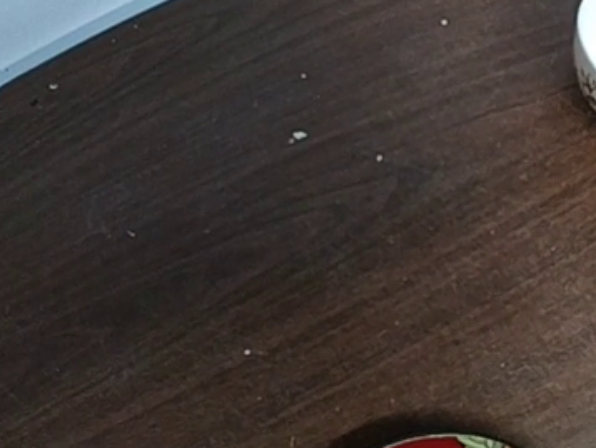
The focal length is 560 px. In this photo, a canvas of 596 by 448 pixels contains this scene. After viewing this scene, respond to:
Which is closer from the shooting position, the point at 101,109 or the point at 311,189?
the point at 311,189

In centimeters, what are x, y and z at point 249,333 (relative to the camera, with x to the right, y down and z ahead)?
(-2.9, 6.4, 32.5)

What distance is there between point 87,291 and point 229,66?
0.612 feet

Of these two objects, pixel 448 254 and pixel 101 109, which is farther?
pixel 101 109

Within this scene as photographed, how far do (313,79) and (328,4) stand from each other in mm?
73

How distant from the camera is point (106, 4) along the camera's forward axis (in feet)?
1.45

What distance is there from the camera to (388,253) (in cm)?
32.8

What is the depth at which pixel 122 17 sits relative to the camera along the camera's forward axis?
1.448 feet

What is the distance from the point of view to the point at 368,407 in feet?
0.98

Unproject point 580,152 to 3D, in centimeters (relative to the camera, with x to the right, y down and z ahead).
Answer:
(18.3, -4.6, 33.1)

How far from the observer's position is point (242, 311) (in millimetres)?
330

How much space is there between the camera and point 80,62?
42.8 cm

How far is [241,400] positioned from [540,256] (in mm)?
194

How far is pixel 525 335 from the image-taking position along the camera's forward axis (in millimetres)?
297

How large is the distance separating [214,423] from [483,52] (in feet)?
0.99

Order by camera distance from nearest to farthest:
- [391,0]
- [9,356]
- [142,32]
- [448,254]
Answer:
[448,254] < [9,356] < [391,0] < [142,32]

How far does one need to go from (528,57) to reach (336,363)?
9.79 inches

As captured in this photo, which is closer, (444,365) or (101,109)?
(444,365)

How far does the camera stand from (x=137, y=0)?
1.462 ft

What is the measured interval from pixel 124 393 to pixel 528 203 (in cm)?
27.4

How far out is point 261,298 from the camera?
33.1 centimetres

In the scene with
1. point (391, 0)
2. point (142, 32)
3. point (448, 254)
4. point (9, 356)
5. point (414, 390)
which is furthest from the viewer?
point (142, 32)

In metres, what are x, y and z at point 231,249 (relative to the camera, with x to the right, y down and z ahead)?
(-0.041, 0.016, 0.345)
